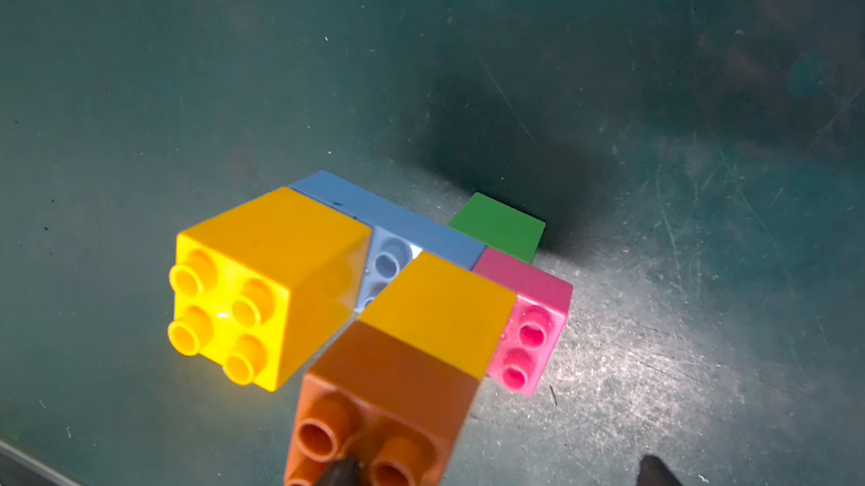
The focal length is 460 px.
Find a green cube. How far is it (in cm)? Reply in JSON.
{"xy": [500, 225], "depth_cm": 17.9}
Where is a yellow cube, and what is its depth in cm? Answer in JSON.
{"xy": [255, 282], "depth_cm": 11.7}
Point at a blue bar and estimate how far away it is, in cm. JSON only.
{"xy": [385, 219], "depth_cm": 15.5}
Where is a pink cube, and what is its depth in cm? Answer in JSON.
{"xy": [529, 319], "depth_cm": 14.0}
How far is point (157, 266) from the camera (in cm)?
27.4
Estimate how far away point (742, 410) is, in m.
0.184
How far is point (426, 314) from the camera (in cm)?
11.8
